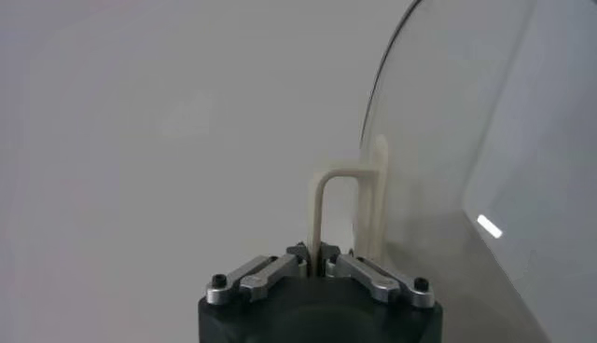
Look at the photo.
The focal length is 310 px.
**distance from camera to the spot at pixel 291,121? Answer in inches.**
22.0 inches

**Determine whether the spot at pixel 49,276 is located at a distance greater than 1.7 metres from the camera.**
no

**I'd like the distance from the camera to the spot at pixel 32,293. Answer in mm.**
777 millimetres

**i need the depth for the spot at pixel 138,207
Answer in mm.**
678 millimetres

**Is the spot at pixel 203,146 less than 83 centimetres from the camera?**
yes

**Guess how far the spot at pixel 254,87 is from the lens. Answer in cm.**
52.9 centimetres

